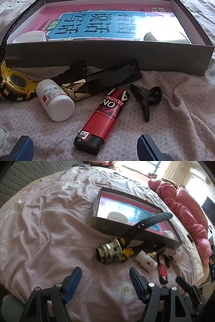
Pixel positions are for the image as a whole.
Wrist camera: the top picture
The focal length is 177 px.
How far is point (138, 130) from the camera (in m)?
0.151
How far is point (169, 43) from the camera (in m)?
0.167
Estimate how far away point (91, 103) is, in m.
0.183
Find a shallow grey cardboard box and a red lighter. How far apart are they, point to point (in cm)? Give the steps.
Shallow grey cardboard box: pixel (117, 54), depth ≈ 19.2 cm
Red lighter: pixel (102, 120), depth ≈ 15.2 cm
Offset across the image ≈ 7.0 cm
Depth offset = 19.2 - 15.2 = 4.0 cm
Total distance = √(offset across the image² + depth offset²) = √(7.0² + 4.0²) = 8.1 cm
